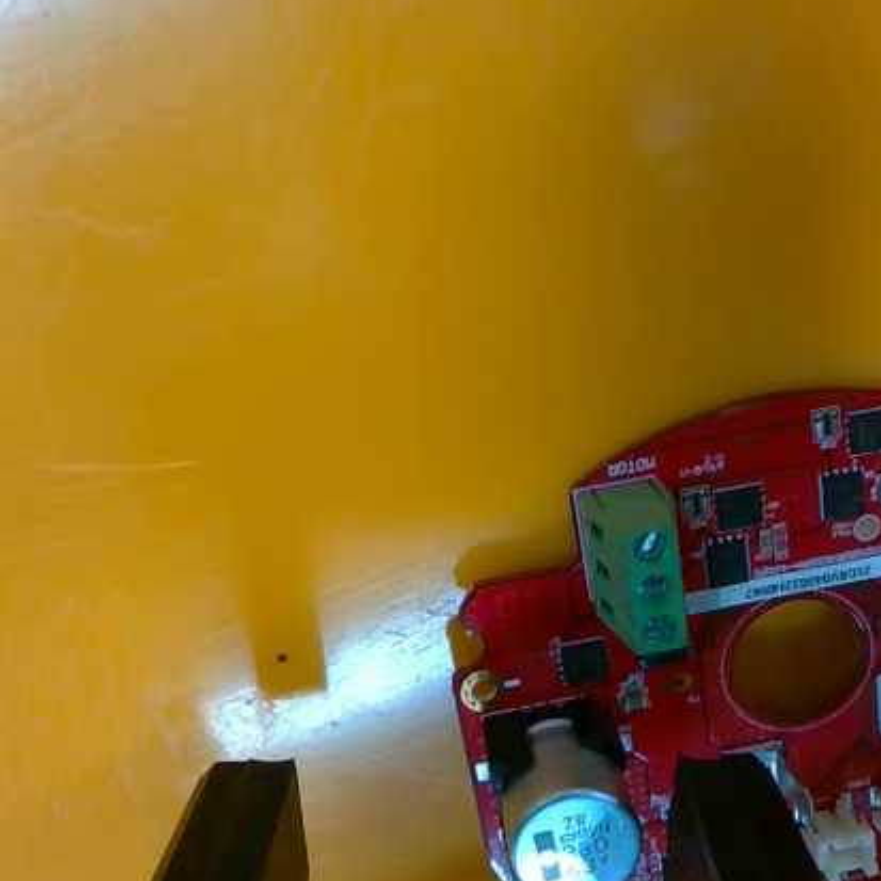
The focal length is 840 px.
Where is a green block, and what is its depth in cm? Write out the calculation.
Location: (630, 545)
Endpoints: (623, 483), (642, 652)
Size in pixels = √((642 - 623)² + (652 - 483)²) = 170 px
Real size ≈ 2.0 cm
Distance = focal length · real size / size in pixels = 840 · 2.0 / 170 = 9.9 cm
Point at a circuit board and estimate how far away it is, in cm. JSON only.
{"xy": [858, 506], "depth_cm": 11.0}
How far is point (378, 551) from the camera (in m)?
0.108
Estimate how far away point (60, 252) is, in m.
0.090
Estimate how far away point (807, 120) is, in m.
0.094
